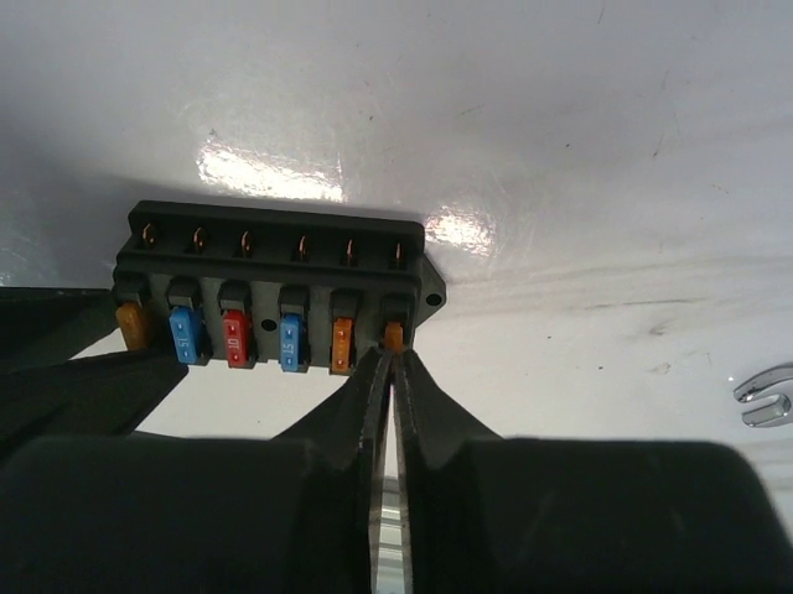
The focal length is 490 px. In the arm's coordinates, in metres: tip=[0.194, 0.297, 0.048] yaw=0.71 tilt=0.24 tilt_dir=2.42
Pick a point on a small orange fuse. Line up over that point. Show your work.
Small orange fuse: at (342, 327)
Where the gripper would land: (382, 348)
Offset right in the image: about -0.012 m
Offset up in the image: about 0.008 m
Image right, in the arm's axes = (cos(yaw), sin(yaw)) = (cos(0.71), sin(0.71)) = (0.758, 0.652)
Image up, in the arm's axes = (-sin(yaw), cos(yaw)) = (-0.652, 0.758)
Move = offset right * image right + offset up * image up = -0.012 * (0.758, 0.652) + 0.008 * (-0.652, 0.758) = (-0.014, -0.002) m
New position = tip + move = (0.194, 0.297) + (-0.014, -0.002) = (0.180, 0.295) m
Length of the move = sqrt((-0.014)^2 + (-0.002)^2) = 0.014 m
Lined up to begin with (within 0.02 m)? 0.014 < 0.02, so yes
